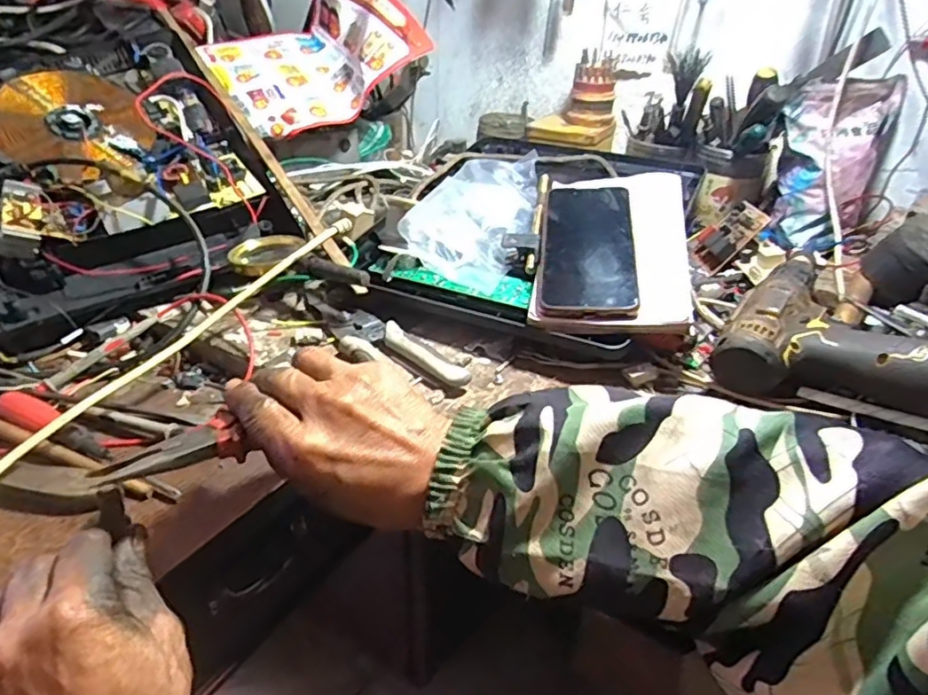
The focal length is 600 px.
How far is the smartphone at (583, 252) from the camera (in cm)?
52.1
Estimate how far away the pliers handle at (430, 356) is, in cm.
47.5
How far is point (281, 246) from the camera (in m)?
0.526
